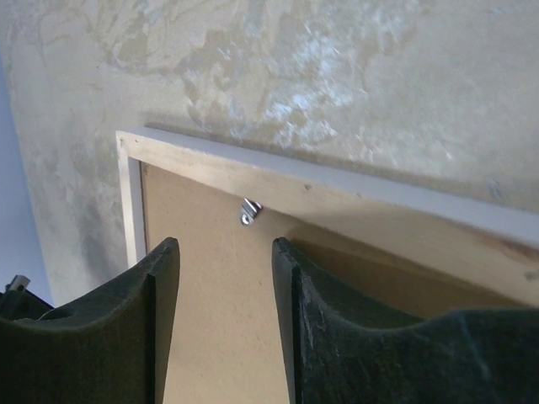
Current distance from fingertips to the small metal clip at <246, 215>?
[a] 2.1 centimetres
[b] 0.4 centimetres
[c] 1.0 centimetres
a
